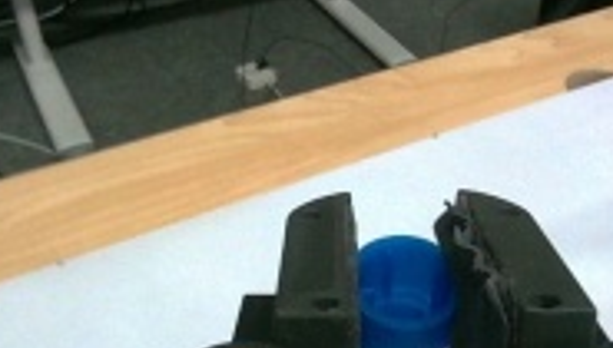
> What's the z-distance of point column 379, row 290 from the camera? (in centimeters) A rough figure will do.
roughly 9 centimeters
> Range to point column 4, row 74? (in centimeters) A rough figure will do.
roughly 164 centimeters
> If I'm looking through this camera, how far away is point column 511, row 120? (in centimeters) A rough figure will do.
roughly 40 centimeters
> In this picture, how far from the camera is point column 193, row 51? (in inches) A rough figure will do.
roughly 68 inches
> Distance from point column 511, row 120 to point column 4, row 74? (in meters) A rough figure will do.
roughly 1.47 meters
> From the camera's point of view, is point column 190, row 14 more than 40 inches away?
yes
